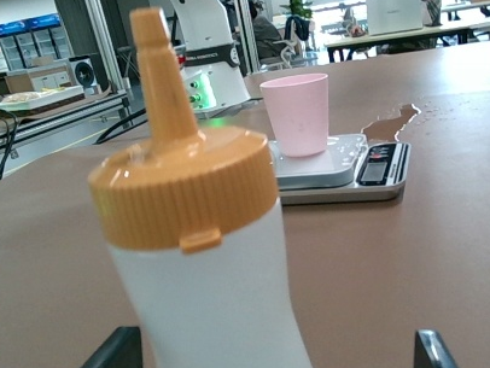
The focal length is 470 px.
How far is the whitish bottle at (187, 204) from the end of the gripper fingers? Roughly is fine. Answer in a sentence. The Euclidean distance from the gripper fingertips to the whitish bottle at (187, 204) is 74 millimetres.
How far is the pink cup at (298, 98) from the end of the gripper fingers? Roughly is fine. Answer in a sentence. The Euclidean distance from the gripper fingertips to the pink cup at (298, 98) is 359 millimetres.
How far is the small kitchen scale at (351, 170) from the end of the gripper fingers? Roughly is fine. Answer in a sentence. The Euclidean distance from the gripper fingertips to the small kitchen scale at (351, 170) is 328 millimetres.
